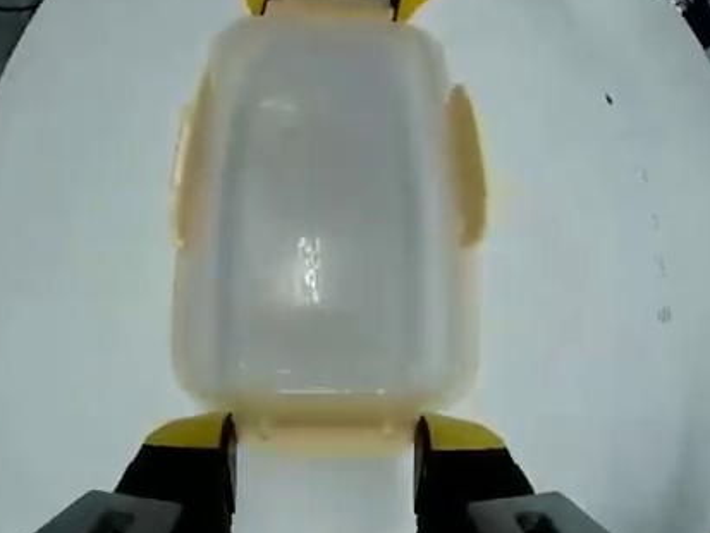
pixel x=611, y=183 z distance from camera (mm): 249
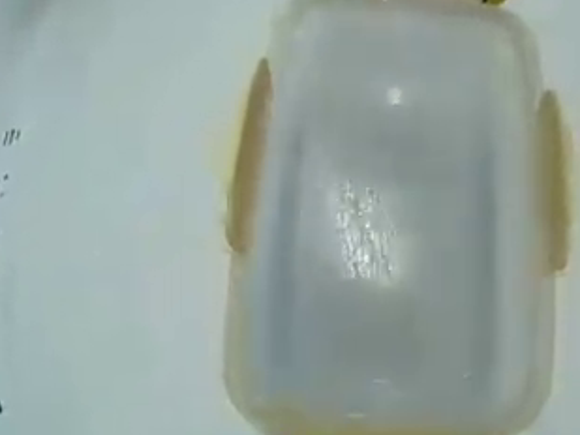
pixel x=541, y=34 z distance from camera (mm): 205
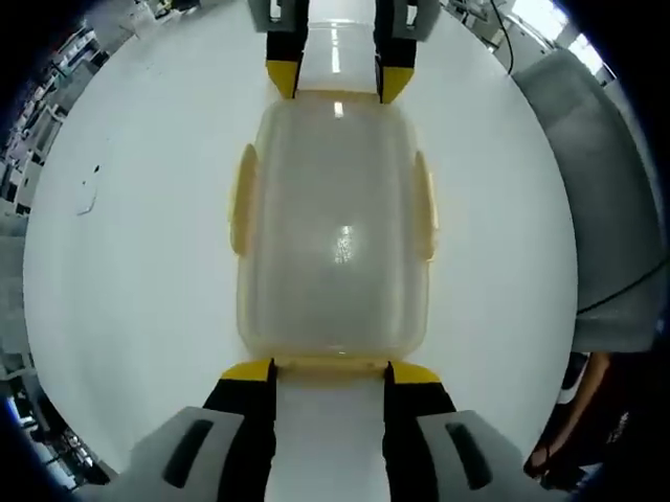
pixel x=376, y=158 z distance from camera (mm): 138
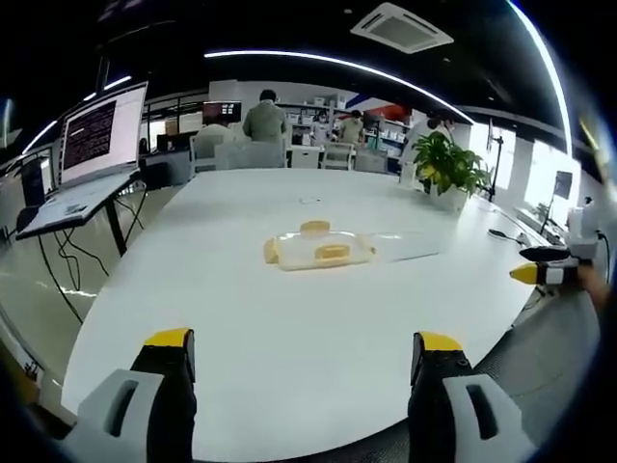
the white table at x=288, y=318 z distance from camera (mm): 243
